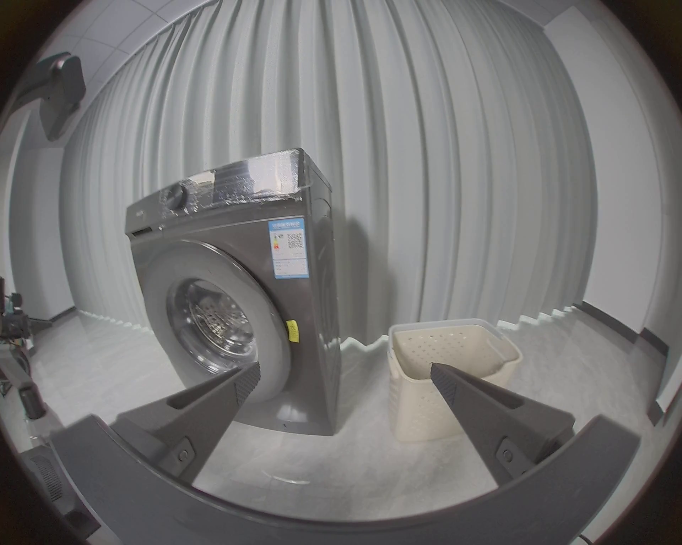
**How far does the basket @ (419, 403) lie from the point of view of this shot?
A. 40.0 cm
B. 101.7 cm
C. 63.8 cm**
A

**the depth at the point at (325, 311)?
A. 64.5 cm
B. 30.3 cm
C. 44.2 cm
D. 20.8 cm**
C

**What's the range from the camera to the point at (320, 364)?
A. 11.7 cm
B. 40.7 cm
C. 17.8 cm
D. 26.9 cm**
B

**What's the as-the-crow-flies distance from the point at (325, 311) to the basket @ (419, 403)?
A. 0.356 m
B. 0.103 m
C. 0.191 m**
A

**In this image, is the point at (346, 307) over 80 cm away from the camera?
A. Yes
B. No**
A

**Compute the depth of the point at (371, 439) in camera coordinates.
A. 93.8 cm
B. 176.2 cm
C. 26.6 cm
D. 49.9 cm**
D

